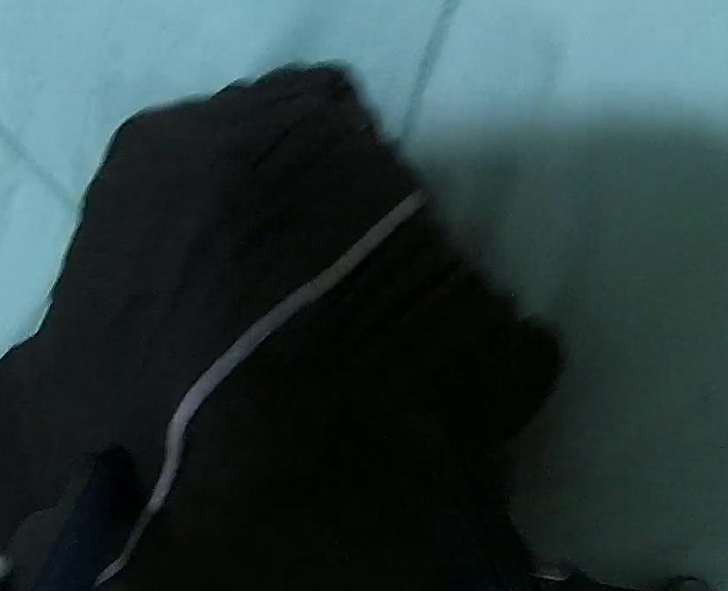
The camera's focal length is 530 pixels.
Judging by eye, the outstretched sleeve at (x=322, y=286) is 4 inches from the camera.
The depth at pixel (x=127, y=401) is 5 inches.
Going straight from pixel (x=276, y=575) to pixel (x=127, y=401) covers 2 inches.
Between pixel (x=470, y=110) and the outstretched sleeve at (x=322, y=286), the distance is 2 inches.
From the viewpoint of this photo, pixel (x=470, y=110) is 5 inches away.
Seen from the camera, pixel (x=304, y=118) lies at a depth of 4 inches.
Judging by eye, pixel (x=494, y=267) is 5 inches from the camera.
